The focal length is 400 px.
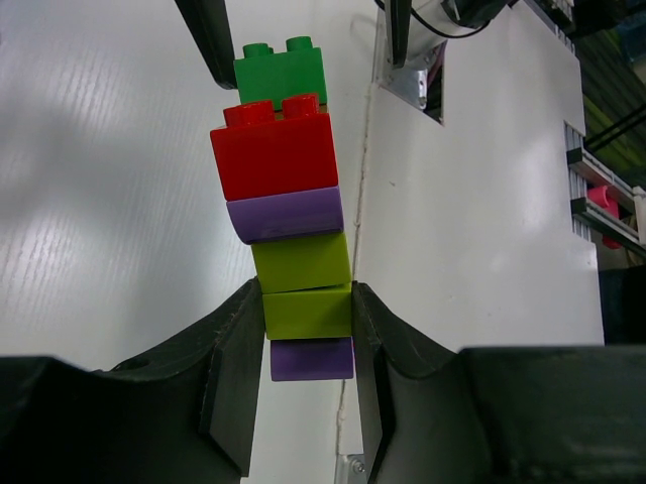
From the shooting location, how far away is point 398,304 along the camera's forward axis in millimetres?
435

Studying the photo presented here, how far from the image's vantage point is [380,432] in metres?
0.07

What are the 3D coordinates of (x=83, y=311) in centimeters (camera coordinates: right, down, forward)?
(-16.6, 4.7, 26.7)

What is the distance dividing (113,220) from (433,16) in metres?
0.41

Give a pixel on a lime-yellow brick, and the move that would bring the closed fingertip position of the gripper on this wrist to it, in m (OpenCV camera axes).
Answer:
(309, 311), offset (0.001, 0.005, -0.011)

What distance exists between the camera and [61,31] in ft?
0.95

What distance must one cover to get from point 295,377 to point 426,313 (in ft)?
1.10

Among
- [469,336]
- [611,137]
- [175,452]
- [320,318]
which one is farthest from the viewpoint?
[611,137]

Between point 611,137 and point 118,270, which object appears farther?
point 611,137

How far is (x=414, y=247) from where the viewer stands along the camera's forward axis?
466 mm

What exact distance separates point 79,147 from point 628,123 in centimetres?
368.7

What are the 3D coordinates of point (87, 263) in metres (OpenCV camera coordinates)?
(-0.167, 0.015, 0.273)

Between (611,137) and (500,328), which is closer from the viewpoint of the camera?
(500,328)

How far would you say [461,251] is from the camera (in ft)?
1.70

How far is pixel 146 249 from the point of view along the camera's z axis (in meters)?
0.30

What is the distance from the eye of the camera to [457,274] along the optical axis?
505 mm

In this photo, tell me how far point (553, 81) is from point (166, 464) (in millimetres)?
963

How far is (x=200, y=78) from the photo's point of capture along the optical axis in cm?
34.8
